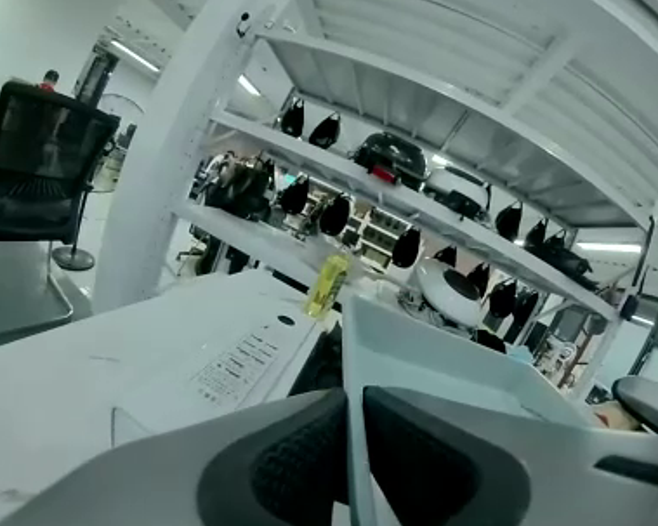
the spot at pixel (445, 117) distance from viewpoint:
102 cm
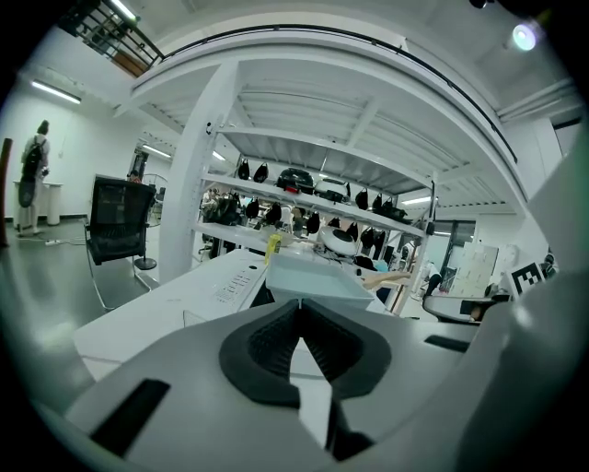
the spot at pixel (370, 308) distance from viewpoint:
44 cm
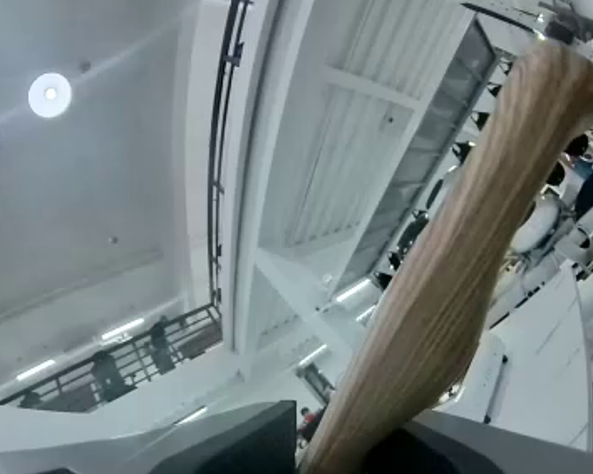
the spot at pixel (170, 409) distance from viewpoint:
344 cm
